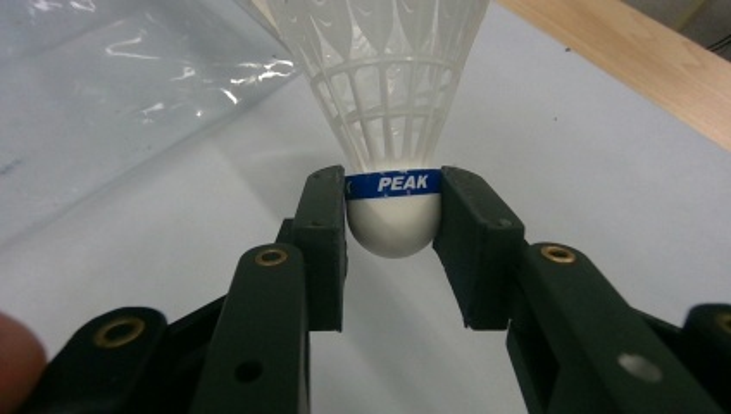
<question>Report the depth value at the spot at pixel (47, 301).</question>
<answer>About 15.6 cm.</answer>
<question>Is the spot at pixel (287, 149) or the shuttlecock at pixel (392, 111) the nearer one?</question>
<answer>The shuttlecock at pixel (392, 111).</answer>
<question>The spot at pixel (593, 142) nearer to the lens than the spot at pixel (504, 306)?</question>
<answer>Nope.</answer>
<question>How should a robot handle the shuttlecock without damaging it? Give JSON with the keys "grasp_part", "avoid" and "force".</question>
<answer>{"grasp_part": "the rounded base", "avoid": "squeezing the thin skirt, which can bend or crack", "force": "gentle but firm"}</answer>
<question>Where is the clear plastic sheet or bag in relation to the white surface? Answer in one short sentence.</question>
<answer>The clear plastic is lying on the white surface.</answer>
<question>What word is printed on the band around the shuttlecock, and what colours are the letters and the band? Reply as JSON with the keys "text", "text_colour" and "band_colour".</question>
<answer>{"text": "PEAK", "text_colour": "white", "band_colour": "blue"}</answer>
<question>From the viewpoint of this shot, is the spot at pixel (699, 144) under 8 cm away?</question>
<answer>Nope.</answer>
